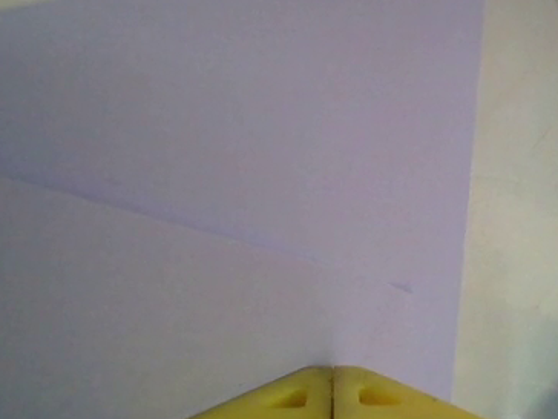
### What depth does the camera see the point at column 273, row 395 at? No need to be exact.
Around 3 inches.

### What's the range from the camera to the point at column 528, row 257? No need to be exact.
The point at column 528, row 257 sits about 5 inches away.

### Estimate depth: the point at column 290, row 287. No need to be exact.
About 3 inches from the camera.

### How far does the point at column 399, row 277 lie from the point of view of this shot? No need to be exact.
The depth is 4 inches.

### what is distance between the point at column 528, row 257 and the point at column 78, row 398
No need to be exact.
Close to 4 inches.

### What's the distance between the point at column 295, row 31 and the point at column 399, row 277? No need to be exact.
Roughly 2 inches in a straight line.

